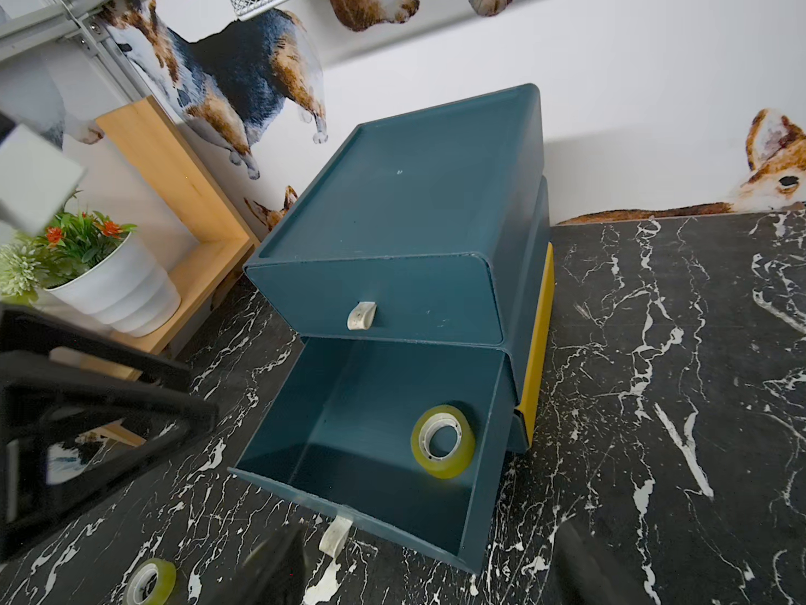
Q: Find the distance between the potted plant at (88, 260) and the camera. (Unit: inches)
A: Somewhere near 20.4in.
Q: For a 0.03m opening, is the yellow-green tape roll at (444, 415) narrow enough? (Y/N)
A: N
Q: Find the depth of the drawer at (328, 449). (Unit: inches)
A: Its depth is about 12.9in.
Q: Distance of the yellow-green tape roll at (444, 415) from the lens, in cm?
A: 29.2cm, roughly.
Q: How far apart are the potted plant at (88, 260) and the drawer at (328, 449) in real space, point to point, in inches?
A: About 18.8in apart.
